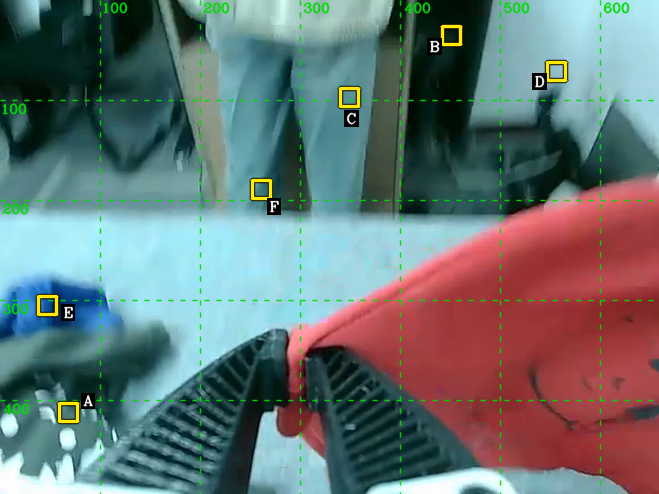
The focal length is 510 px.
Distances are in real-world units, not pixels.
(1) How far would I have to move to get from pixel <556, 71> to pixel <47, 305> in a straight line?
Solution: Looks like 1612 millimetres.
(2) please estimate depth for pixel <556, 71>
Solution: Pixel <556, 71> sits about 1608 millimetres away.
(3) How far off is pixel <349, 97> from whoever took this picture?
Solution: It's about 976 millimetres away.
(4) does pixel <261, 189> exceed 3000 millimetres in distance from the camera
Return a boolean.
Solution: False
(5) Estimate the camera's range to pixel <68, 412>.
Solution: 398 millimetres or so.
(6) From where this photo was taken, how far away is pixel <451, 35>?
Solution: Estimated at 1592 millimetres.
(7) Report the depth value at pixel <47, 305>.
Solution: Roughly 439 millimetres.
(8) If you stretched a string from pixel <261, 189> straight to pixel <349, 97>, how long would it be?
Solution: The distance is about 308 millimetres.
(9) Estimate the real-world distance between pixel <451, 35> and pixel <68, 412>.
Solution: 1538 millimetres
